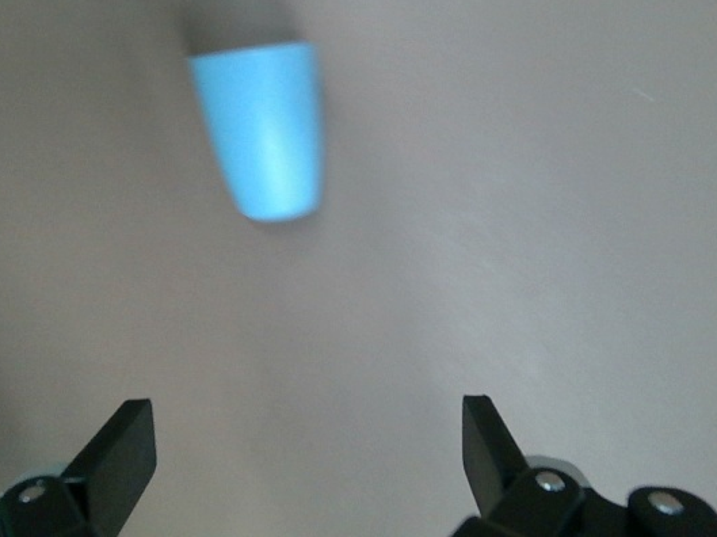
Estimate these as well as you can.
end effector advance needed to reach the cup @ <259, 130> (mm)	199
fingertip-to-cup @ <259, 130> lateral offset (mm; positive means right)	-43
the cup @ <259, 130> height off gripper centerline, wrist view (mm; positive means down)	-93
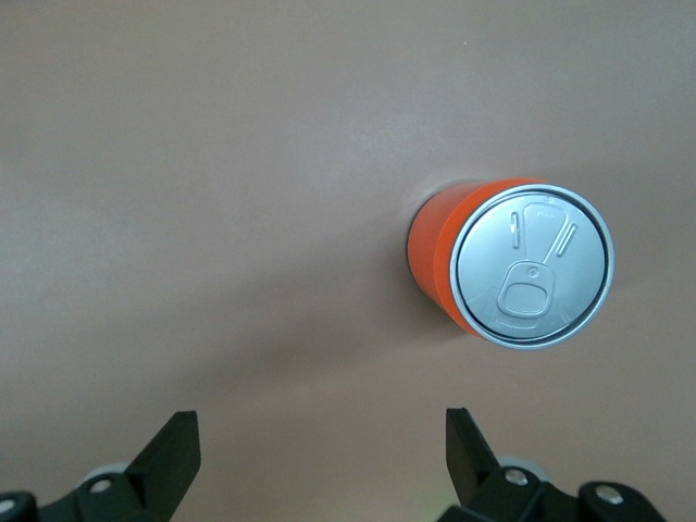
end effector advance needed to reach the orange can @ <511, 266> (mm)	253
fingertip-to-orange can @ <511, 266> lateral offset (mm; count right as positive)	172
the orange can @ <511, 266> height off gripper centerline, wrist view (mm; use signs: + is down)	-26
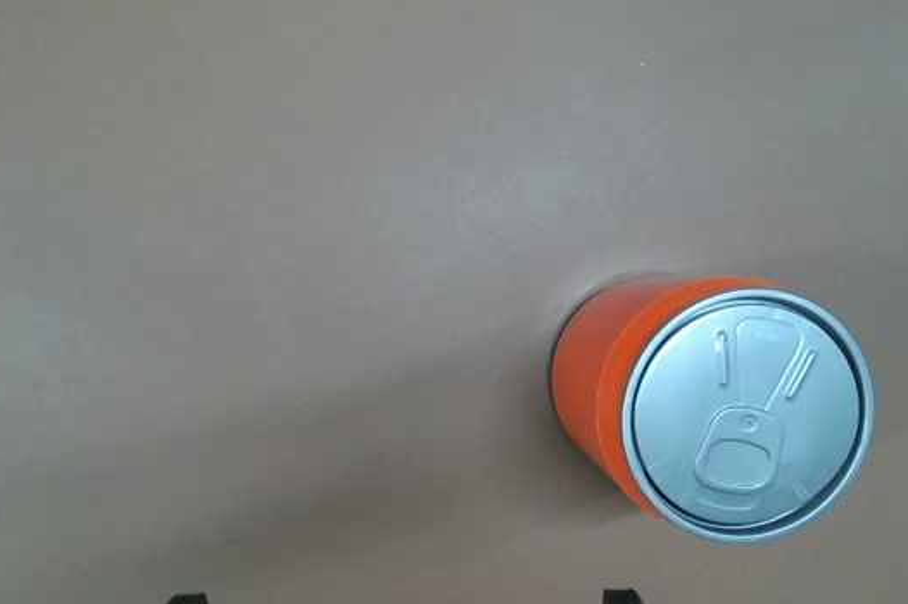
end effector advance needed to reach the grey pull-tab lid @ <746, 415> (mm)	262
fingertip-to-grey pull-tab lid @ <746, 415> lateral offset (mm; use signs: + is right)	203
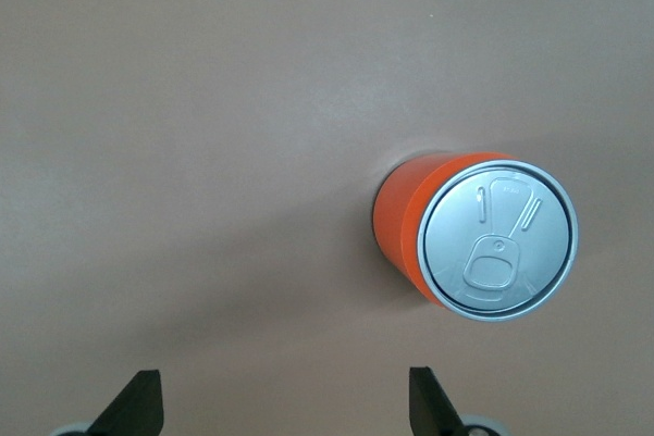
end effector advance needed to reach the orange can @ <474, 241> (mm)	259
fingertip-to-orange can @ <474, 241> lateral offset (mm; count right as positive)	175
